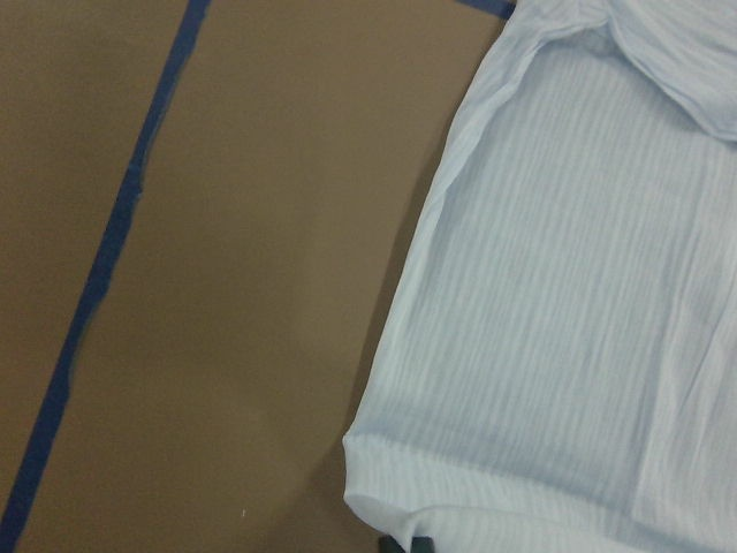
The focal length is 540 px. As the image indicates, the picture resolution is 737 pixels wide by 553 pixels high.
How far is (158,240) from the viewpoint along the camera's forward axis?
243 millimetres

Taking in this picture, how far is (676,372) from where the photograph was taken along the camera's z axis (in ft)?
0.878

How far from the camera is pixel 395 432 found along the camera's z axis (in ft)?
0.809

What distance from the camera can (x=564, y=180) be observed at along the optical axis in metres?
0.271

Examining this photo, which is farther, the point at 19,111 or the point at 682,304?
the point at 682,304

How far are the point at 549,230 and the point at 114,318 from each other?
0.686 ft

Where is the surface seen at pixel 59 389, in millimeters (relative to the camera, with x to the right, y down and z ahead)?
(-134, 48, 231)

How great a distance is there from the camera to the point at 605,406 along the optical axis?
26.1 centimetres

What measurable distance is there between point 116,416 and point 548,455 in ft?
0.649

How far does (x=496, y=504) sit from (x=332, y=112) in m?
0.200

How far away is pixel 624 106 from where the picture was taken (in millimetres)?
279

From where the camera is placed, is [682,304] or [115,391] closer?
[115,391]

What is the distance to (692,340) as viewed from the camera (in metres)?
0.271

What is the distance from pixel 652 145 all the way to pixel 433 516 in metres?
0.216

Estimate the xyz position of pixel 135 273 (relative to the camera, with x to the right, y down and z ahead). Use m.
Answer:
(-0.105, -0.003, 0.240)

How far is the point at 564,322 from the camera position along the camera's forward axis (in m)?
0.263

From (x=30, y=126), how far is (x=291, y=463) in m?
0.192

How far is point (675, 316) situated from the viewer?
0.888 ft

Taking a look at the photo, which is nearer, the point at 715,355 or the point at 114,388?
the point at 114,388

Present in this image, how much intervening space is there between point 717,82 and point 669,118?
0.033m

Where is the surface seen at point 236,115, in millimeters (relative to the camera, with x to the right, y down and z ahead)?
(-62, -77, 253)
